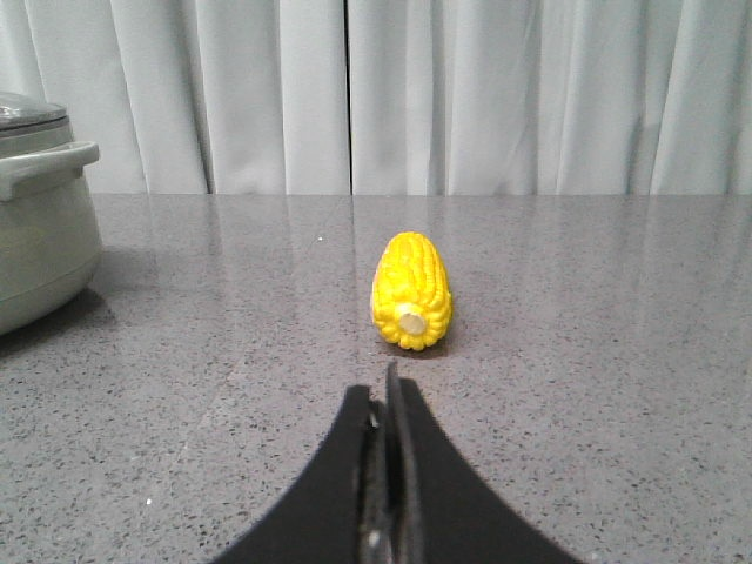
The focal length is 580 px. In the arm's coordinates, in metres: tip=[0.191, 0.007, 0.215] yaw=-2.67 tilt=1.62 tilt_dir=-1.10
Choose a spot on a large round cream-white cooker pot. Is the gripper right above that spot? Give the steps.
Large round cream-white cooker pot: at (51, 243)
Going straight down, the gripper lands: below the picture
Gap right in the picture ≈ -0.221 m
Gap up in the picture ≈ 0.272 m
Picture right, in the arm's axes = (cos(yaw), sin(yaw)) = (cos(-2.67), sin(-2.67)) = (-0.891, -0.454)
Picture up, in the arm's axes = (-sin(yaw), cos(yaw)) = (0.454, -0.891)
Move = gap right * picture right + gap up * picture up = -0.221 * (-0.891, -0.454) + 0.272 * (0.454, -0.891) = (0.320, -0.142) m
Goal = tip + move = (0.191, 0.007) + (0.320, -0.142) = (0.511, -0.135) m
Distance to move = sqrt(0.320^2 + (-0.142)^2) = 0.350 m
Lined up (within 0.02 m)? 0.350 >= 0.02, so no
